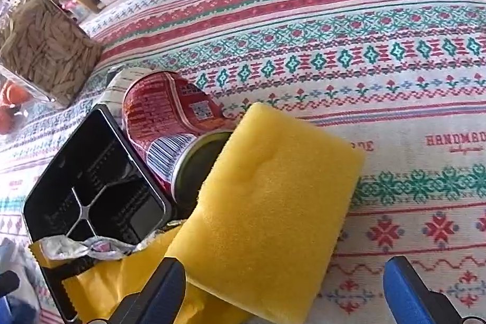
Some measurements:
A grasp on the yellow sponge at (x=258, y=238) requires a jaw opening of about 2.3 in.
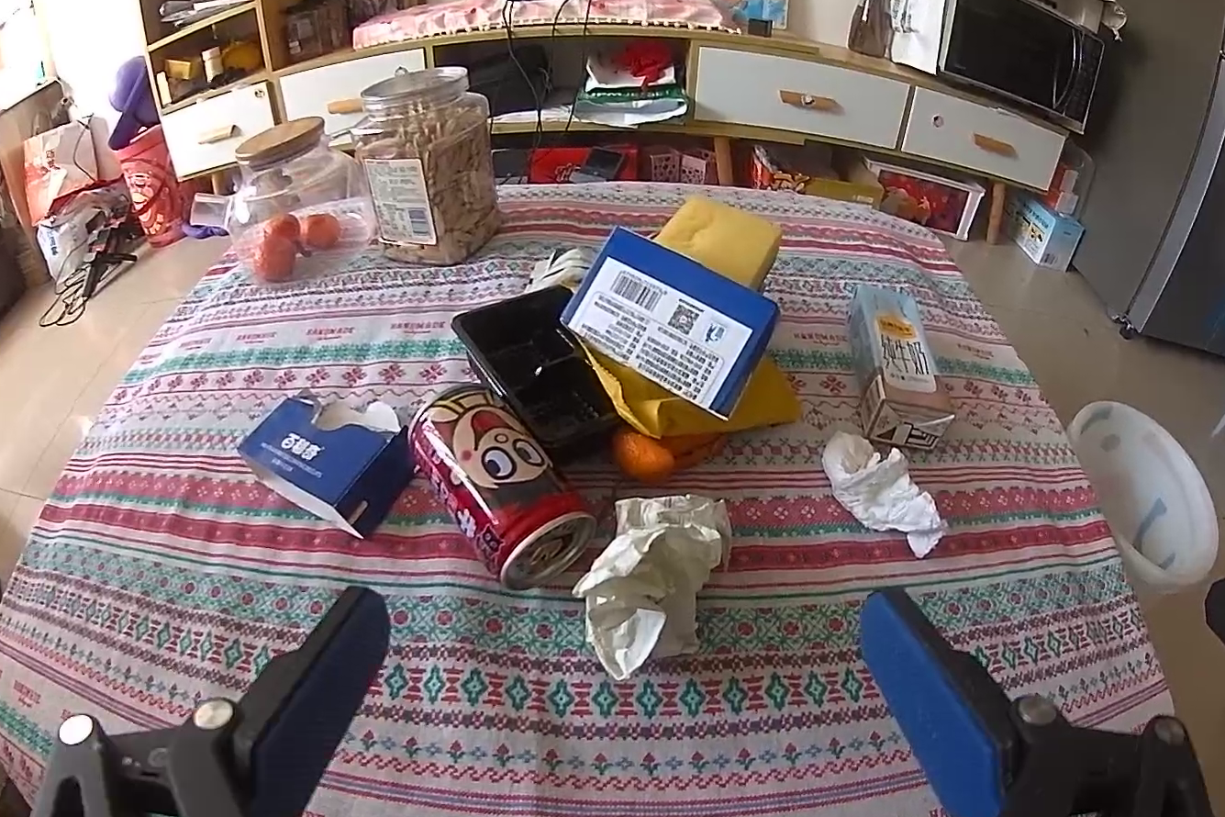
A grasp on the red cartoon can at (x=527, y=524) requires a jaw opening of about 1.9 in.
